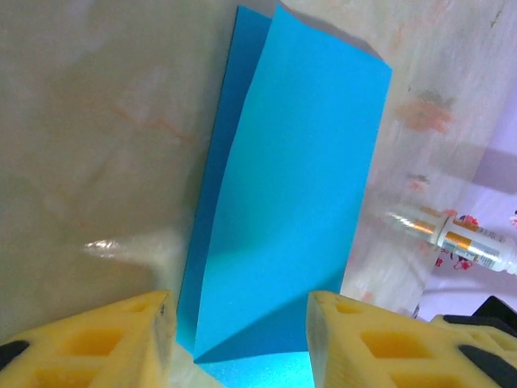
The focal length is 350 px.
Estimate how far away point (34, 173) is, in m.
0.060
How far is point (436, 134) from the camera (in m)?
0.280
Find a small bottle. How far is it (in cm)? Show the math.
Position in the image: (486, 247)
Endpoints: (477, 263), (490, 230)
Apparent size = sqrt((490 - 477)^2 + (263 - 230)^2) = 35 px
Actual size ≈ 5.0 cm
Distance from the camera = focal length * actual size / apparent size = 350 * 5.0 / 35 = 50.0 cm
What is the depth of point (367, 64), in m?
0.125
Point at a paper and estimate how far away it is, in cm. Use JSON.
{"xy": [291, 194], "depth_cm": 11.1}
